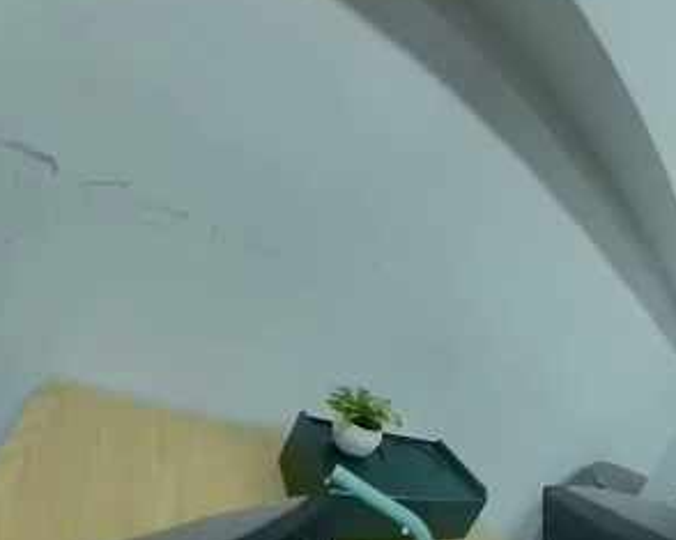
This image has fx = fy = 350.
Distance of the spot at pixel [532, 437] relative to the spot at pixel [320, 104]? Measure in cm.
about 89.8 centimeters
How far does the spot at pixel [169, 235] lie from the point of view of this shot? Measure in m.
about 0.425 meters
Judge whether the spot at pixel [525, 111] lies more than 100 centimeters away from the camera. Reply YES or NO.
NO
